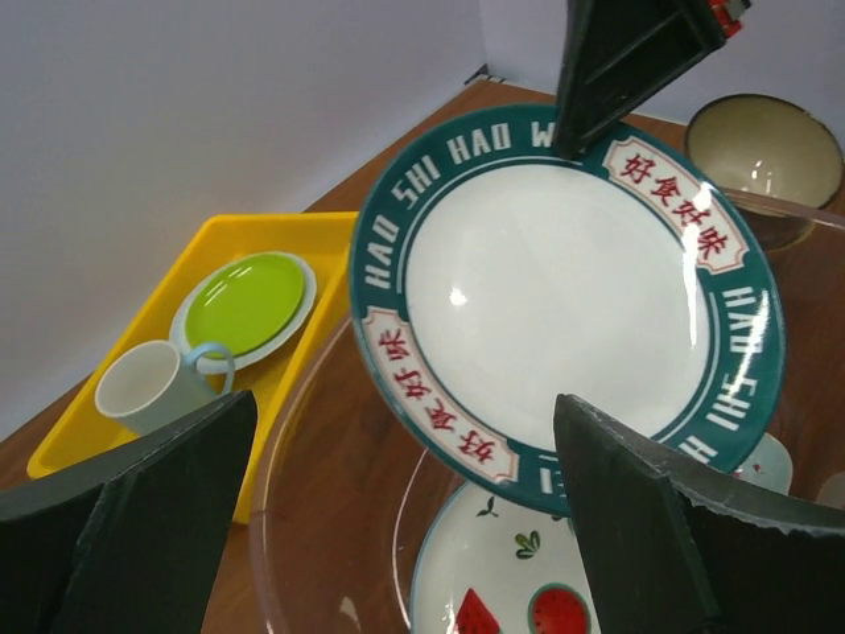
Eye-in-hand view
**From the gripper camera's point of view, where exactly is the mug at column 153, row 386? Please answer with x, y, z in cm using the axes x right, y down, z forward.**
(-26.7, 6.3, 49.2)

